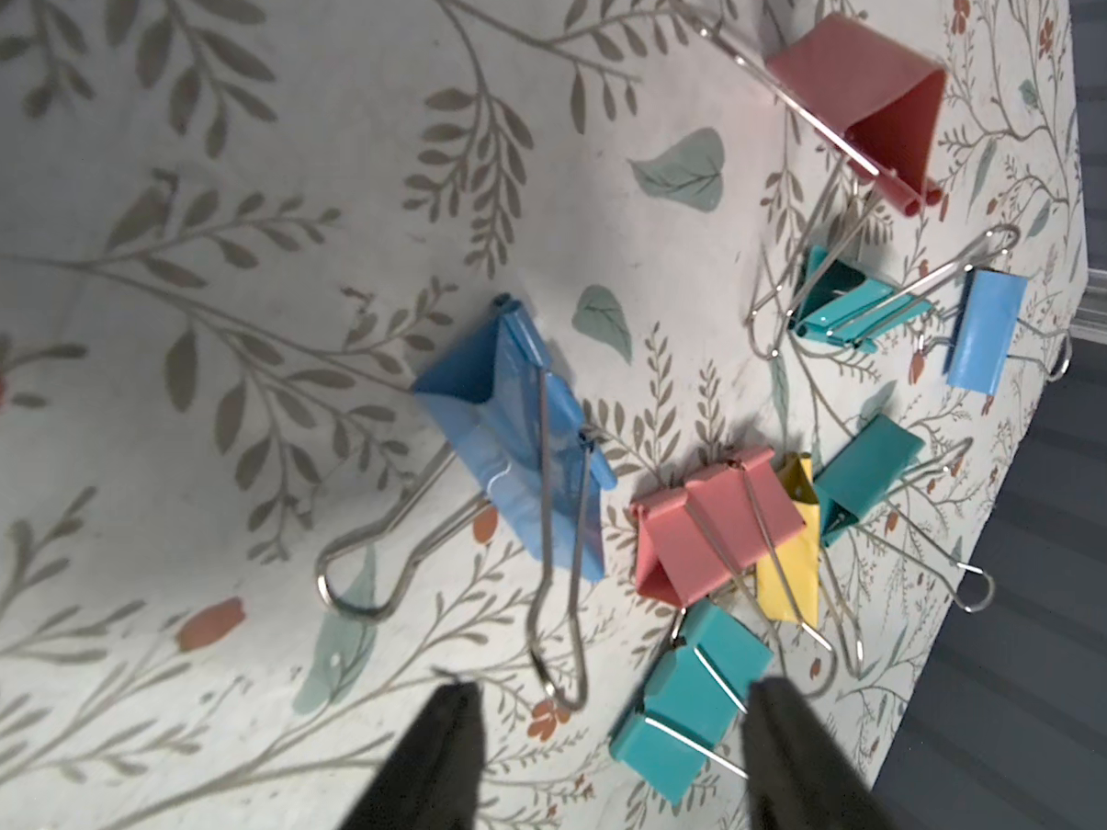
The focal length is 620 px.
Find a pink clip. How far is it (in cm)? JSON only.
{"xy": [682, 570], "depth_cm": 15.6}
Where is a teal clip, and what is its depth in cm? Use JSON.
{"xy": [670, 734], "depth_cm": 18.0}
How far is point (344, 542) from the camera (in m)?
0.111
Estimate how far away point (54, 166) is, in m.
0.074
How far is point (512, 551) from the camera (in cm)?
13.8
